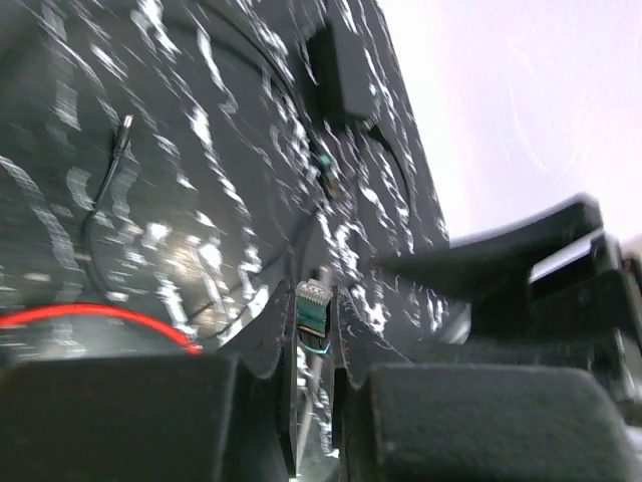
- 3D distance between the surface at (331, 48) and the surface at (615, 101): 378 millimetres
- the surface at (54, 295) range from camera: 242 millimetres
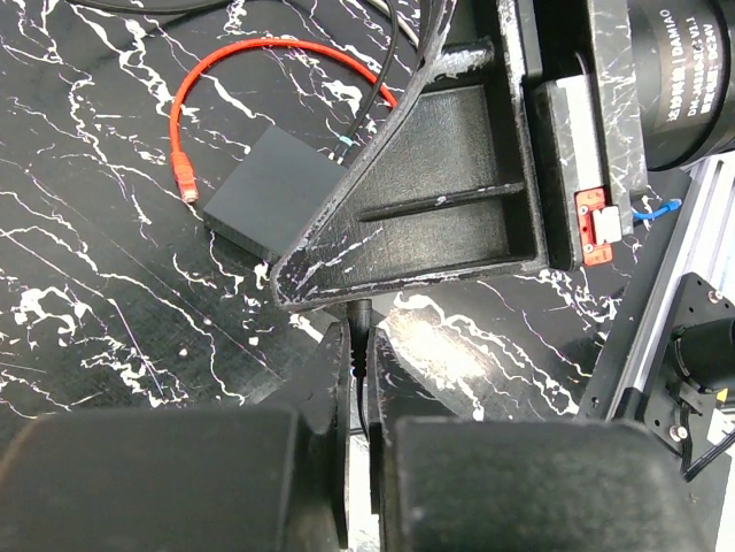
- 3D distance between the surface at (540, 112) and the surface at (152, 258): 296 millimetres
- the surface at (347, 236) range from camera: 133 millimetres
